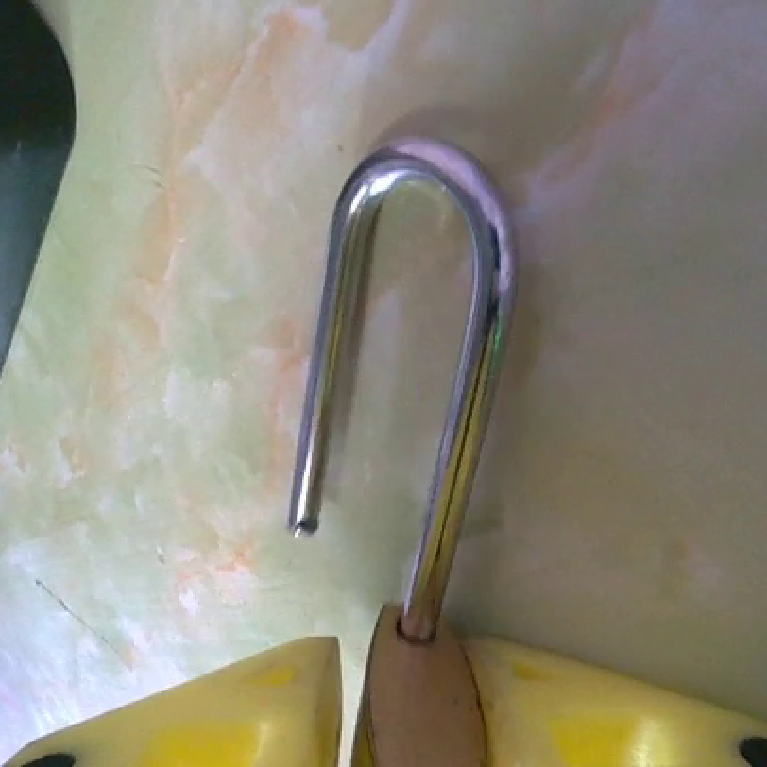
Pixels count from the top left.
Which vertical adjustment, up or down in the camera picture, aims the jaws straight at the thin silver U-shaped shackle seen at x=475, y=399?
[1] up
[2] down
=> 1
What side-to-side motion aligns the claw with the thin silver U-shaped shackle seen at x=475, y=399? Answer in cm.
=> Right: 0.7cm.
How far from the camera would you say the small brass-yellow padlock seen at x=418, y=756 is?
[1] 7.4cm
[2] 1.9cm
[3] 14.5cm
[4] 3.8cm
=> 1
